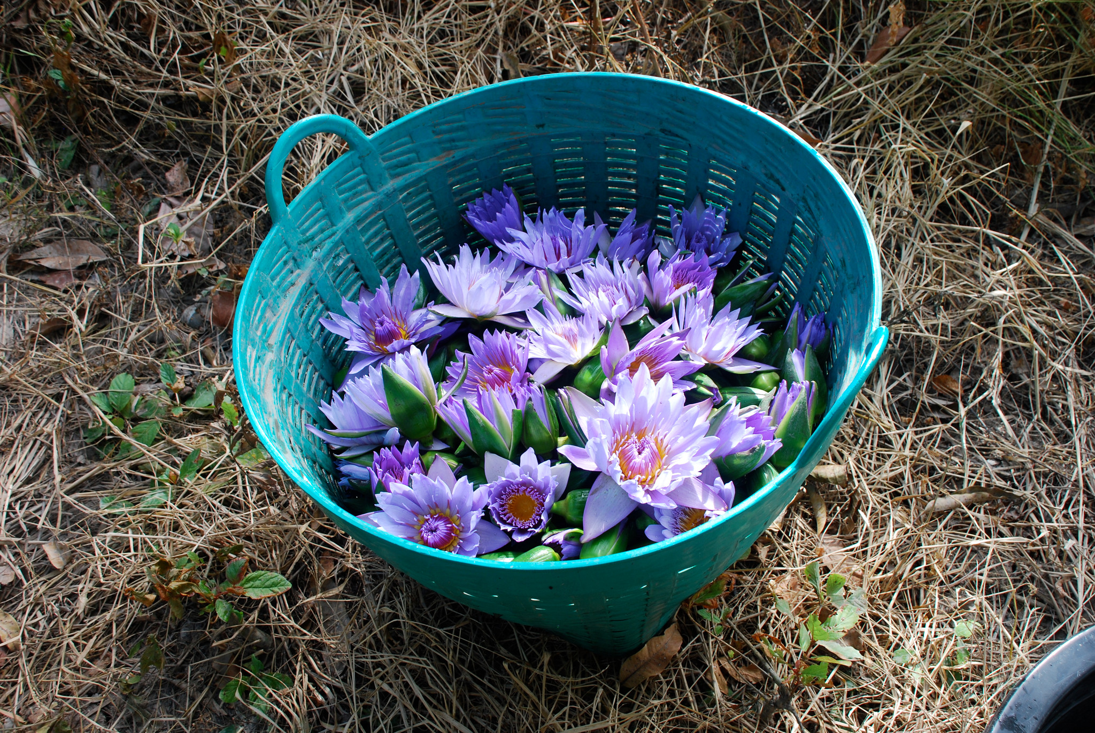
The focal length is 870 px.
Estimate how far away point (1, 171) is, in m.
0.893
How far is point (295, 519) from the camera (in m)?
0.719
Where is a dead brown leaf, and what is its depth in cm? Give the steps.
Position in the image: (64, 254)
Edge pixels: (15, 257), (105, 252)
Apparent span = √((105 - 15)² + (257 - 252)²) = 90 px
Physical span ≈ 8.9 cm
Distance from the camera = focal length · physical span / apparent span = 870 · 8.9 / 90 = 86.0 cm
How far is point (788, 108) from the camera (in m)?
0.907
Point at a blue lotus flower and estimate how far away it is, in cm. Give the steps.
Position in the image: (701, 233)
Edge pixels: (669, 224), (737, 246)
Apparent span = √((737 - 669)² + (246 - 224)²) = 71 px
Physical span ≈ 5.7 cm
Distance from the camera = focal length · physical span / apparent span = 870 · 5.7 / 71 = 69.8 cm
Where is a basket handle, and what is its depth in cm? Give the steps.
Position in the image: (291, 143)
Edge pixels: (266, 191), (345, 118)
Apparent span = √((345 - 266)² + (191 - 118)²) = 108 px
Physical span ≈ 7.0 cm
Distance from the camera = focal length · physical span / apparent span = 870 · 7.0 / 108 = 56.4 cm
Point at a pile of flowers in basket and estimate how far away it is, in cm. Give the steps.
Position in the image: (568, 388)
Edge pixels: (314, 427), (827, 344)
Apparent span = √((827 - 314)² + (427 - 344)²) = 520 px
Physical span ≈ 36.0 cm
Distance from the camera = focal length · physical span / apparent span = 870 · 36.0 / 520 = 60.2 cm
